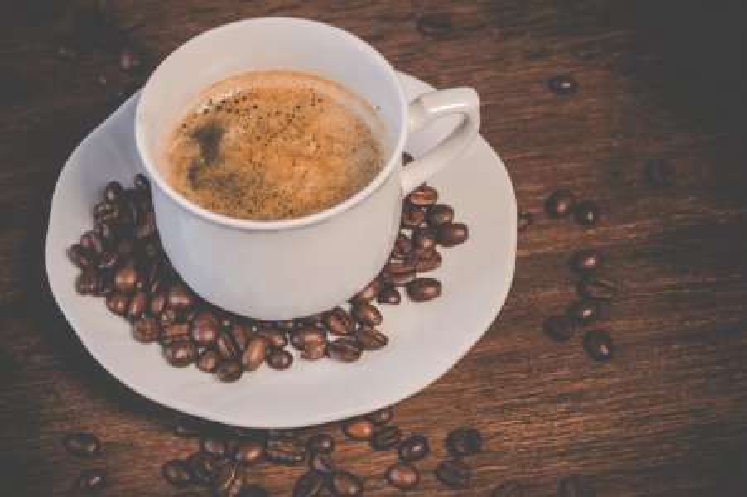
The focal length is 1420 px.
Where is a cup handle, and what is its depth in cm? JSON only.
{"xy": [449, 143], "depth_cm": 42.8}
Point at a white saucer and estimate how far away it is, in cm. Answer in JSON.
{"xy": [305, 380], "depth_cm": 42.2}
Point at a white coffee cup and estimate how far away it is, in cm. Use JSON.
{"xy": [312, 239], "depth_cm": 39.7}
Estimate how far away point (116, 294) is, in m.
0.434
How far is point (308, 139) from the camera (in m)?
0.452
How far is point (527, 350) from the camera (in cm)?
47.3
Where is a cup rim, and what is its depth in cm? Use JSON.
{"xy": [297, 219], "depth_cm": 38.9}
